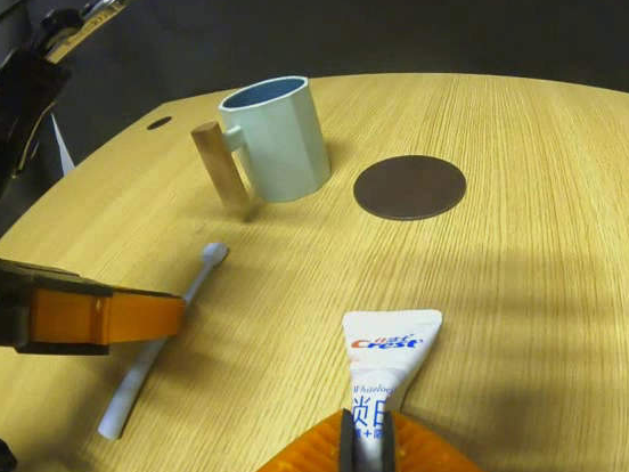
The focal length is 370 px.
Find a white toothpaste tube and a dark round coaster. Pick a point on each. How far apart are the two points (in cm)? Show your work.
White toothpaste tube: pixel (386, 335), depth ~ 17.5 cm
Dark round coaster: pixel (411, 185), depth ~ 28.1 cm
Offset in the image plane ~ 11.2 cm
Depth offset = 28.1 - 17.5 = 10.6 cm
Straight-line distance = sqrt(offset in the image plane**2 + depth offset**2) = sqrt(11.2**2 + 10.6**2) = 15.4 cm
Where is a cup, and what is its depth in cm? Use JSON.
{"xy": [270, 116], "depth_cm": 23.5}
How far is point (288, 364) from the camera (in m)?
0.190
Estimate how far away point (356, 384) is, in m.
0.150
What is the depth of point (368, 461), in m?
0.114
